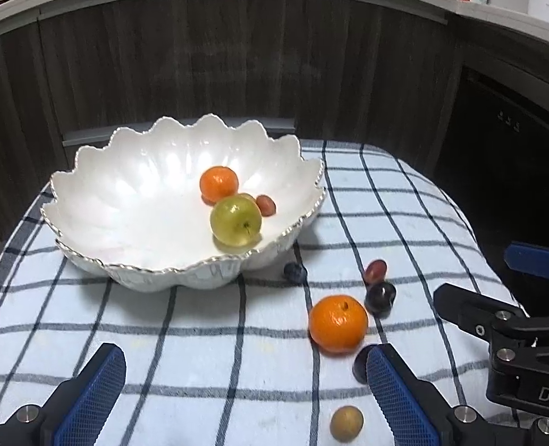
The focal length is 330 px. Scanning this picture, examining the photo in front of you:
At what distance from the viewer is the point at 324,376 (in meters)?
0.218

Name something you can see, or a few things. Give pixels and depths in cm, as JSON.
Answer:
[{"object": "small brownish fruit", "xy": [346, 423], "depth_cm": 17.2}]

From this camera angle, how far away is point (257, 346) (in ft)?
0.770

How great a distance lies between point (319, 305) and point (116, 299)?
17.4cm

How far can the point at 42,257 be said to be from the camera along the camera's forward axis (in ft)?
0.924

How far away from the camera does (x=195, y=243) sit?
12.28 inches

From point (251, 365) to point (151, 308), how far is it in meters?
0.099

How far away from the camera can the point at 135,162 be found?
1.269 ft

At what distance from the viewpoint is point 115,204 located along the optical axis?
348 millimetres

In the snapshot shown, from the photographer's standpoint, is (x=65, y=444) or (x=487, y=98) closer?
(x=65, y=444)

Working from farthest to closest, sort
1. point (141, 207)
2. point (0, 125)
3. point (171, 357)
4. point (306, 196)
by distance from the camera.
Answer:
point (0, 125)
point (141, 207)
point (306, 196)
point (171, 357)

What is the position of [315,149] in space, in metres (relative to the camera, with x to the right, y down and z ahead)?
(0.065, -0.115, 0.502)

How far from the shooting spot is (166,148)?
407mm

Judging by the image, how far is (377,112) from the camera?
752mm

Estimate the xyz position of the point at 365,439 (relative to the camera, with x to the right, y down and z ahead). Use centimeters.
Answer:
(6.5, 14.1, 17.7)

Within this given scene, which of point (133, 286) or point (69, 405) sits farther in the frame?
point (133, 286)

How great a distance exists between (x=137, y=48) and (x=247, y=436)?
0.716m

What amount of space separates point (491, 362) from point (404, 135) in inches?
31.73
